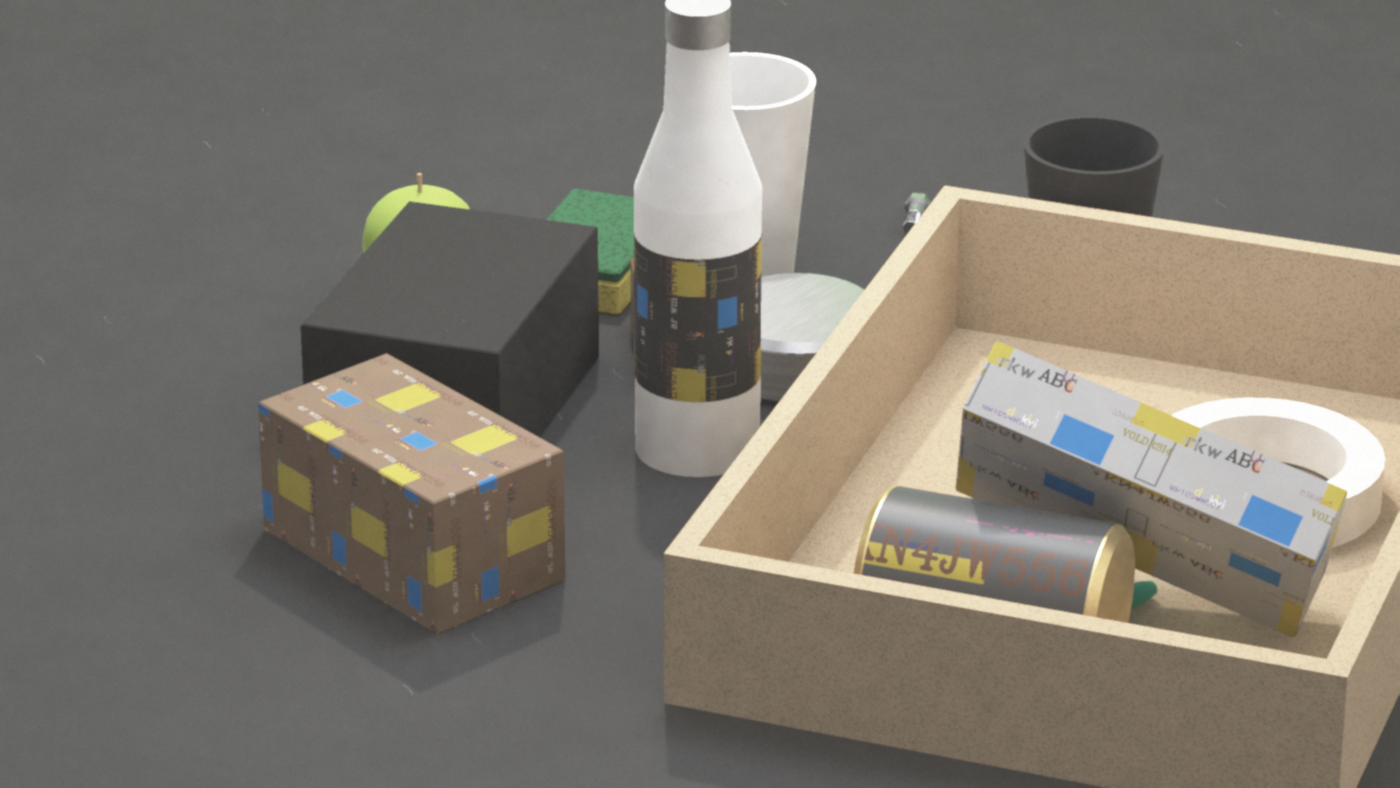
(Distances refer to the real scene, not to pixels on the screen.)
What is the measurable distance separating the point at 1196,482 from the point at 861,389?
0.801 ft

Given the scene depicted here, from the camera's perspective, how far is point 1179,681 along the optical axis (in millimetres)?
1994

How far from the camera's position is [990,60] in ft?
8.916

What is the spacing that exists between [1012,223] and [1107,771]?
16.72 inches

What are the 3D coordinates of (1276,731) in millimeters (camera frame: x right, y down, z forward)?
(240, 140, 1988)

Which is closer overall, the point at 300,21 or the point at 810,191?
the point at 810,191

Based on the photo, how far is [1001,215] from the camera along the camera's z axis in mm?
2373

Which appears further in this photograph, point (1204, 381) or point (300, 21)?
point (300, 21)

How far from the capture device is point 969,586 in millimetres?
2066

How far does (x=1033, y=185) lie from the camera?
2391mm

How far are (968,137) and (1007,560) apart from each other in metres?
0.599

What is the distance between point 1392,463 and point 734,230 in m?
0.338

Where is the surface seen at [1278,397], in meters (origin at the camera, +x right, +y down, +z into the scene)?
(0.284, 0.002, 2.342)

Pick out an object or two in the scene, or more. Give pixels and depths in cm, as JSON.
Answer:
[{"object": "box", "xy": [469, 308], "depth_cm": 227.1}]

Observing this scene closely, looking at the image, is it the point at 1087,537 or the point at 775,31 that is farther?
the point at 775,31

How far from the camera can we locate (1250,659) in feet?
6.488

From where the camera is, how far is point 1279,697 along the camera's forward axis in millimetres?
1980

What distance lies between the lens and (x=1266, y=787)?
2.002m
